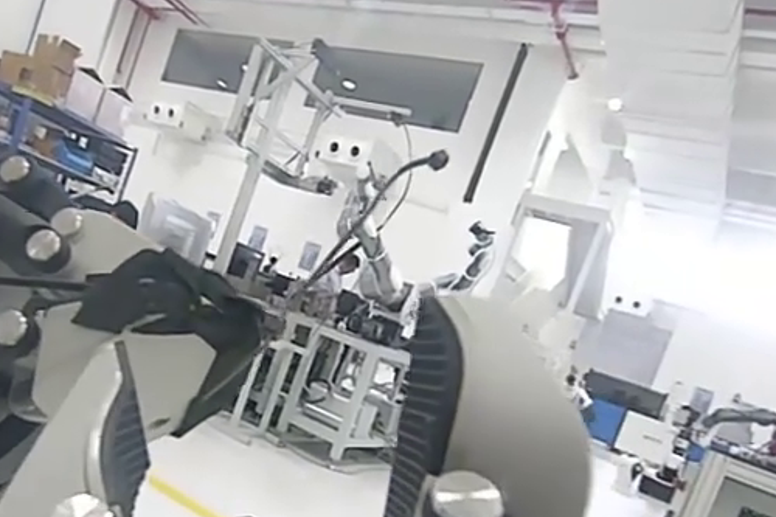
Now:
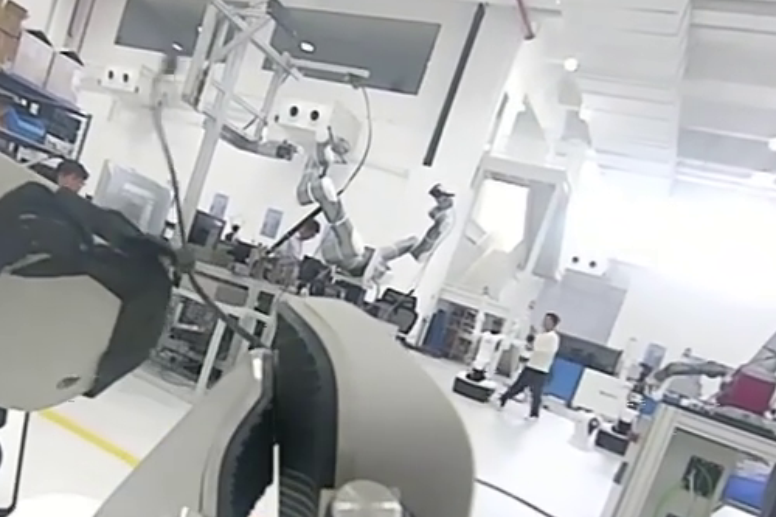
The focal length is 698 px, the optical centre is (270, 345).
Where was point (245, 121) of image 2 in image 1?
[287, 157]
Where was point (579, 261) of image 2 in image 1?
[623, 301]
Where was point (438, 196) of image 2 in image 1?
[478, 233]
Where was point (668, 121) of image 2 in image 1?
[716, 162]
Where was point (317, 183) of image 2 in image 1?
[357, 219]
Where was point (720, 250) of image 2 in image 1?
[772, 293]
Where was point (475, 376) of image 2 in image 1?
hidden
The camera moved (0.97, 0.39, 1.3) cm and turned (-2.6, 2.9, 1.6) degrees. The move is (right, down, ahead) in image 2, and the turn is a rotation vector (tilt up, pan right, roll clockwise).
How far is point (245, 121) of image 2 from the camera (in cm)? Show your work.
Same point in image 1: (287, 157)
Lens distortion: small
Without the rotation = (287, 157) rotated by (2.6, -2.9, -1.6) degrees = (246, 123)
Disparity in y = 123 - 121 = 2 px, too small to triangulate
Estimated depth ~ 498.4 cm
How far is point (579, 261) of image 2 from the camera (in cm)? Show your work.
Same point in image 1: (623, 301)
Lens distortion: small
Without the rotation = (623, 301) rotated by (2.6, -2.9, -1.6) degrees = (579, 261)
Disparity in x = 579 - 579 = 0 px, too small to triangulate
Estimated depth ~ 652.5 cm
